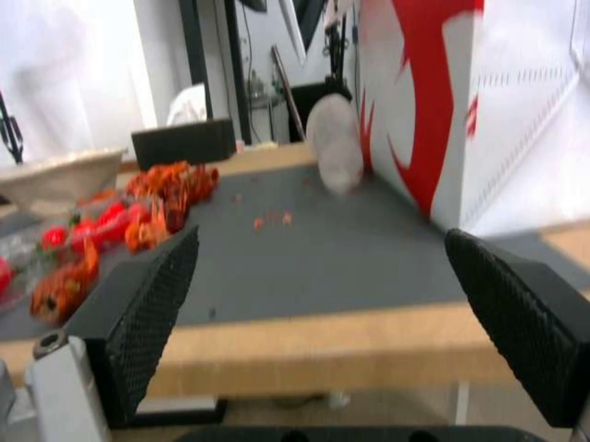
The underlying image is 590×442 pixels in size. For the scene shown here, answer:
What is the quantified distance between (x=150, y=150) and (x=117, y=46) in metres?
0.251

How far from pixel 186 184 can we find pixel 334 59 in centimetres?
175.0

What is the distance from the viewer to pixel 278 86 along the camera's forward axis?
8.656 feet

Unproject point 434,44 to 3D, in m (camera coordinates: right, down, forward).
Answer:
(0.115, -0.110, 0.246)

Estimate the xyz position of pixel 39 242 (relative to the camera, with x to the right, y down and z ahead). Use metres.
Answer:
(-0.287, 0.019, 0.328)

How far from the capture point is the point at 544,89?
0.732 ft

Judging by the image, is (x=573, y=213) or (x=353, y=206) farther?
(x=353, y=206)

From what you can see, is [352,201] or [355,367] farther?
[352,201]

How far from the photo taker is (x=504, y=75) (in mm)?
218

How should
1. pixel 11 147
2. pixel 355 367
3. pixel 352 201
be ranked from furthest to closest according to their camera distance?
1. pixel 11 147
2. pixel 352 201
3. pixel 355 367

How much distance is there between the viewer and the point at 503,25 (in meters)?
0.210

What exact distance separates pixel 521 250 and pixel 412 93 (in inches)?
5.50

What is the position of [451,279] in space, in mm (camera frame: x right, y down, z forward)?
(111, 32, 212)

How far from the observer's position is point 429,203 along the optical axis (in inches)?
11.15

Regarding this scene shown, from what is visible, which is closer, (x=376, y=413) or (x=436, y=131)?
(x=436, y=131)

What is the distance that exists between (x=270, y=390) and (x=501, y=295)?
137 mm

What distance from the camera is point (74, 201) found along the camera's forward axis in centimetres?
49.4

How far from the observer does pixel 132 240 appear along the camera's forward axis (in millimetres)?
306

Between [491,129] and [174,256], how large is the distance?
23.7 cm

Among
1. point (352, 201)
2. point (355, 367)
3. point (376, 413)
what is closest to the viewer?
point (355, 367)

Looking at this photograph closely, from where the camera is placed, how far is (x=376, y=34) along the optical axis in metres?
0.354

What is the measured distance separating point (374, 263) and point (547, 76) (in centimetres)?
16.6

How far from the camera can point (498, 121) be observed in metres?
0.226
